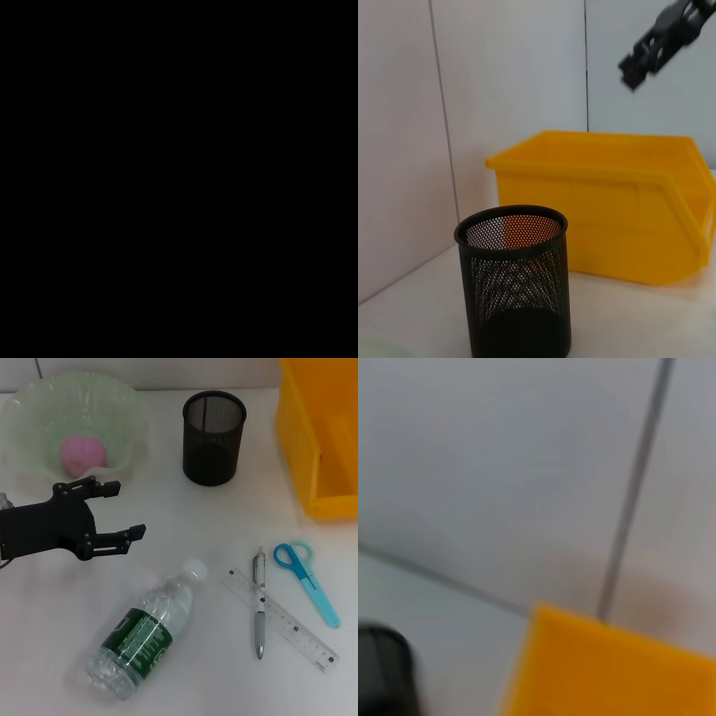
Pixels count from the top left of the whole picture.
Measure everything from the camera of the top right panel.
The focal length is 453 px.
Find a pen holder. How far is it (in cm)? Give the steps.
Location: (514, 279)
Edge pixels: (463, 284), (567, 280)
Apparent span = √((567 − 463)² + (284 − 280)²) = 104 px
True span ≈ 7.6 cm
Depth = focal length × true span ÷ apparent span = 453 × 7.6 ÷ 104 = 33.1 cm
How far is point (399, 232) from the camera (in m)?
0.459
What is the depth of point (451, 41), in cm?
49.1
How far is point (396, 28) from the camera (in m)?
0.422
